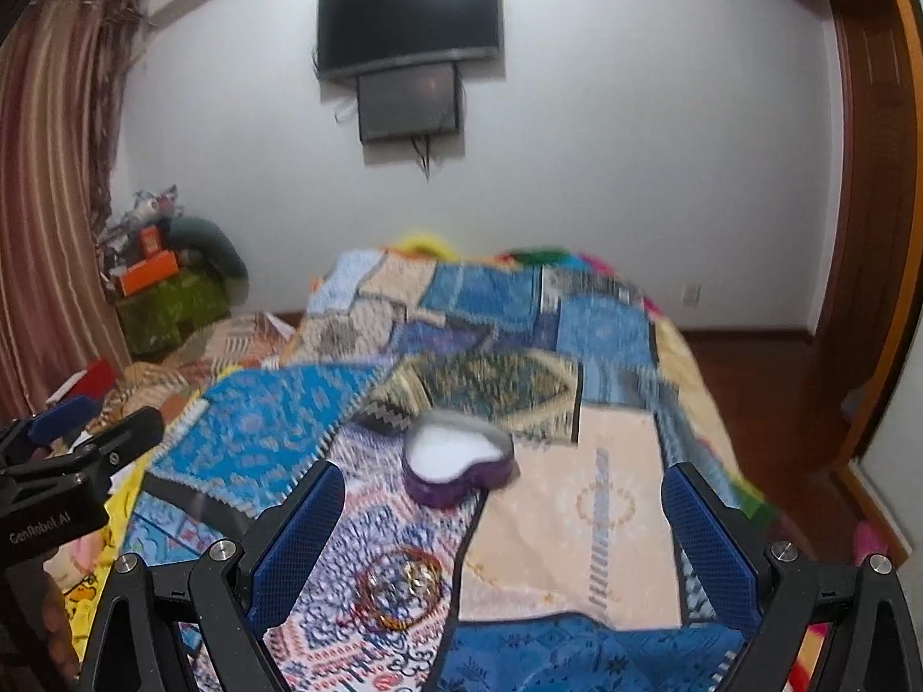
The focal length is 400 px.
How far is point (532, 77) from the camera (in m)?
1.244
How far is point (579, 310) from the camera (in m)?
0.820
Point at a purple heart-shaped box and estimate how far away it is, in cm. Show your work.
Pixel: (453, 454)
Edges: (402, 459), (513, 459)
Size in the image = 513 - 402 = 111 px
Physical size: about 9.6 cm
Distance from the camera = focal length * physical size / size in the image = 400 * 9.6 / 111 = 34.6 cm
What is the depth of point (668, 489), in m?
0.110
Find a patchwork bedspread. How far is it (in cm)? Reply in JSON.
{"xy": [570, 641], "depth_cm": 17.5}
